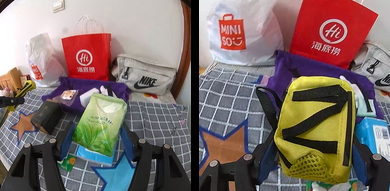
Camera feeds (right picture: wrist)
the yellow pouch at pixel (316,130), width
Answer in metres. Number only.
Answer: 0.065
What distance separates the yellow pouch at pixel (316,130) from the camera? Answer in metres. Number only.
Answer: 0.102
